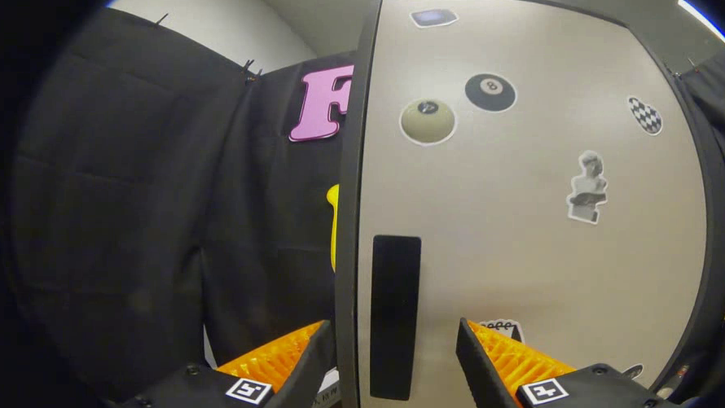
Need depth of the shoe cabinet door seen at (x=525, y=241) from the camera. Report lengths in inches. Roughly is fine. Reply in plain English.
It's 6 inches away.
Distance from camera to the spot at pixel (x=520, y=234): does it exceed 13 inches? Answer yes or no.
no
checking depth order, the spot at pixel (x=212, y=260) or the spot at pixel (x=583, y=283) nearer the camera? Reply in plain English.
The spot at pixel (x=583, y=283) is nearer.
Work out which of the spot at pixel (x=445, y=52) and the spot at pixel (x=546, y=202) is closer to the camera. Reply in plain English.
The closer one is the spot at pixel (x=546, y=202).
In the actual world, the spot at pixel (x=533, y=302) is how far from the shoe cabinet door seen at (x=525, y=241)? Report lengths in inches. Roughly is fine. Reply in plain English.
Looks like 2 inches.
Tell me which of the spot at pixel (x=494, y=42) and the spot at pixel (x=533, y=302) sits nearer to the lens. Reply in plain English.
The nearer one is the spot at pixel (x=533, y=302).
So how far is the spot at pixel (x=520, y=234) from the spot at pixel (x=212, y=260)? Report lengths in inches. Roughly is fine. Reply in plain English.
Best guess: 38 inches.
